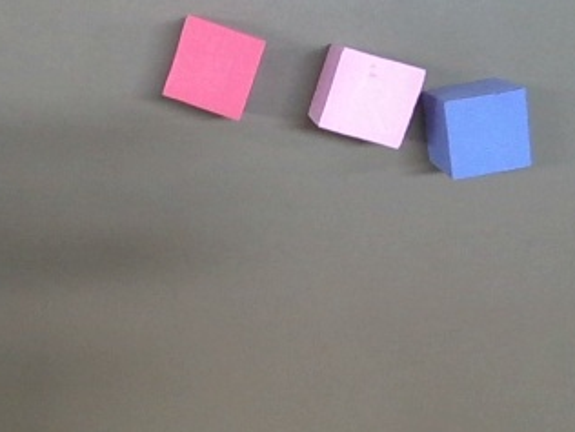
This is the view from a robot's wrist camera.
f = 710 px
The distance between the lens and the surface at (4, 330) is sixty centimetres.
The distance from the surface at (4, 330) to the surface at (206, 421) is twenty centimetres.
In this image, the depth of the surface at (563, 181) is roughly sixty centimetres.
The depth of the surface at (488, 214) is sixty-one centimetres.
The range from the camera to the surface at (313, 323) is sixty-two centimetres.
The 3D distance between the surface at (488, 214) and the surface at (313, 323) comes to eighteen centimetres.
